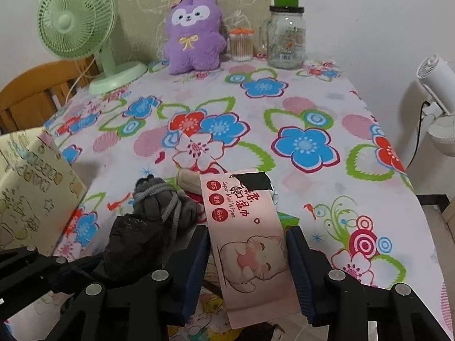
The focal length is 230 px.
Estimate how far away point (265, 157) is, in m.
0.252
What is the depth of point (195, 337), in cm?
10.2
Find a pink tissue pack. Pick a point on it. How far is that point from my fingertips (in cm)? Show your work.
Where the fingertips would meet: pixel (249, 237), depth ≈ 12.9 cm
Pink tissue pack: pixel (246, 234), depth ≈ 11.5 cm
Forward = object depth − fingertip depth = 11.5 − 12.9 = -1.4 cm
Right of the fingertips ≈ -0.2 cm
Down from the fingertips ≈ -0.6 cm
Total distance = √(forward² + right² + down²) = √((-1.4)² + (-0.2)² + (-0.6)²) = 1.5 cm
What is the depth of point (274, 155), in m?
0.254
